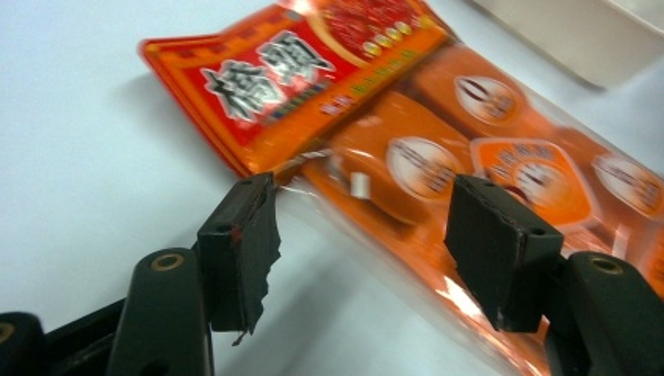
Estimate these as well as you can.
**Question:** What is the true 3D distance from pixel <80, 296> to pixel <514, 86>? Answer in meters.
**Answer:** I'd say 0.225 meters.

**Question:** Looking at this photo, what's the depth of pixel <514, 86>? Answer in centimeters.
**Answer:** Maybe 19.0 centimeters.

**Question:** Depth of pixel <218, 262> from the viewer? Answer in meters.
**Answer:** 0.070 meters from the camera.

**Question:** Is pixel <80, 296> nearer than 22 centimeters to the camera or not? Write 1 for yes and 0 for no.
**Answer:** 1

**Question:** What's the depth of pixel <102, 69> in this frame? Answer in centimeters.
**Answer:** Roughly 16.6 centimeters.

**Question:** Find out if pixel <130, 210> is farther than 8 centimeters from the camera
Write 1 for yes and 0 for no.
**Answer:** 1

